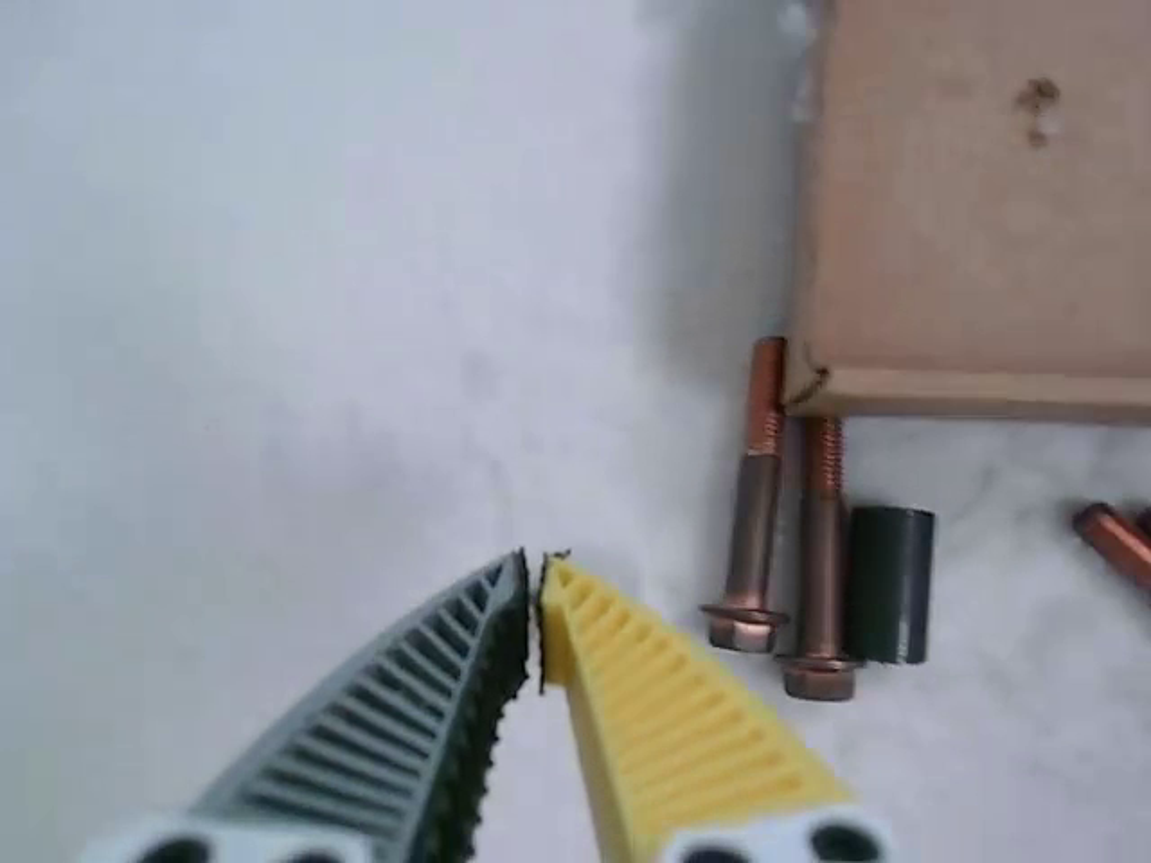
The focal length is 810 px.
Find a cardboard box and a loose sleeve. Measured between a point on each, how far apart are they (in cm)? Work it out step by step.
Cardboard box: pixel (973, 387), depth: about 15.6 cm
Loose sleeve: pixel (889, 585), depth: about 18.1 cm
Difference across the image: about 4.3 cm
Depth difference = 18.1 - 15.6 = 2.5 cm
Total distance = sqrt(difference across the image^2 + depth difference^2) = sqrt(4.3^2 + 2.5^2) = 5.0 cm
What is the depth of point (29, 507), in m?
0.226
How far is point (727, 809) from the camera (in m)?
0.081
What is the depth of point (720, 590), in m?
0.201
